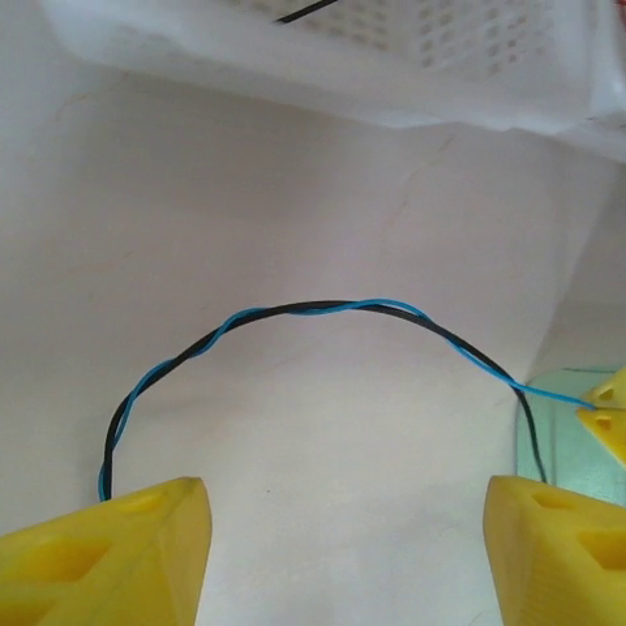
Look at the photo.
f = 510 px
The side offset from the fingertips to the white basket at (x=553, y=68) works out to 10.4cm right.
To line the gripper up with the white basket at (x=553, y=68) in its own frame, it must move 7.2cm up.
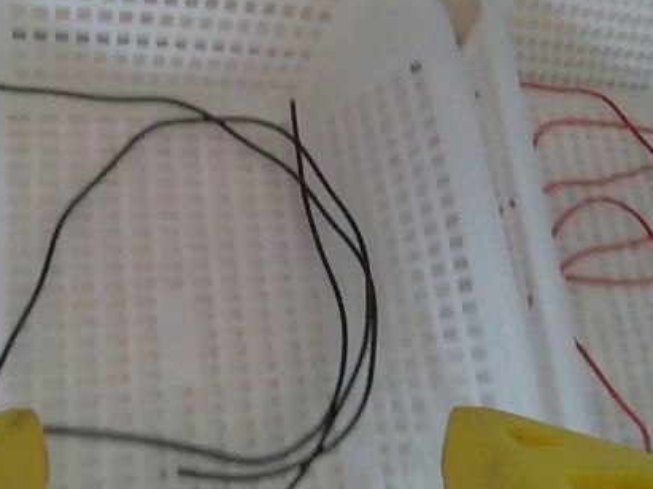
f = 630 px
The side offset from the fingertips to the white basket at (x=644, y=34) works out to 27.1cm right.
